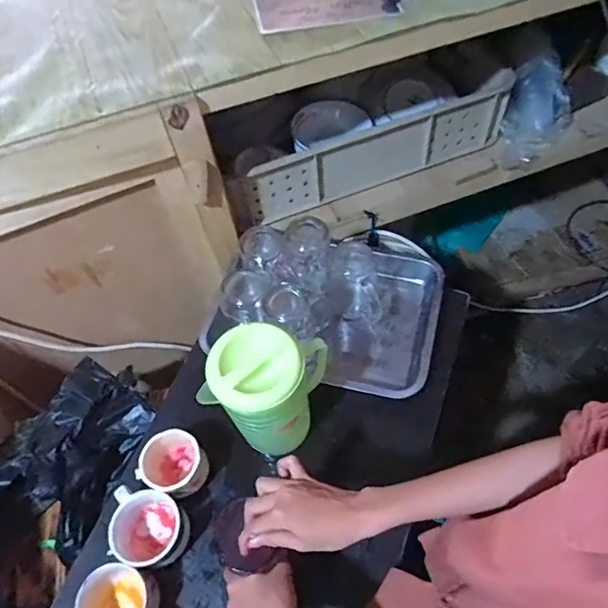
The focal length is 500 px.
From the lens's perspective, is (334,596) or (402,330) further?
(402,330)

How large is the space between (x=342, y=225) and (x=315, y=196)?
8.2 cm

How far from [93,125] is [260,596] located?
594 mm

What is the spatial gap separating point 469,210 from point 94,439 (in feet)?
4.665

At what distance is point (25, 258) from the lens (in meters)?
0.794

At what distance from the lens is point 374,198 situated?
999 millimetres

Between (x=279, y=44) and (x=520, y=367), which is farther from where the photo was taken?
(x=520, y=367)

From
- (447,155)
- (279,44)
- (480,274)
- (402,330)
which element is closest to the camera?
(279,44)

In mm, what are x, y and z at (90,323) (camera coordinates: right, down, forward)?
(-404, 39, 947)

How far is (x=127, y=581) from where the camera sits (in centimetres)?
61.4

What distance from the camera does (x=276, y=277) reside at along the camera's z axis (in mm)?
753

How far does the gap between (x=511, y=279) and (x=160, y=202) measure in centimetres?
112.8

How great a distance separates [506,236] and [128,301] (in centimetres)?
115.9

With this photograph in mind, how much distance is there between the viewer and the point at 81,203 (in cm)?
75.4

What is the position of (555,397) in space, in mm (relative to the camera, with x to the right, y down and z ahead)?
(792, 296, 1548)

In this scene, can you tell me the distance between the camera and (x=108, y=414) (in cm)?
76.6

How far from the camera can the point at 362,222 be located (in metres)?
0.986

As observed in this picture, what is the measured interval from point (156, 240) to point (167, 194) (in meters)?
0.103

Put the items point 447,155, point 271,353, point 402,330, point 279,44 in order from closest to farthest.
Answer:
point 271,353 < point 279,44 < point 402,330 < point 447,155

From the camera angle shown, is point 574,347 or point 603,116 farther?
point 574,347

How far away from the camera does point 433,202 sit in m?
1.068

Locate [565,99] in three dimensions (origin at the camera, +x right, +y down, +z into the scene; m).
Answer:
(0.565, -0.440, 1.088)

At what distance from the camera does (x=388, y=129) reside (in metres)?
0.929
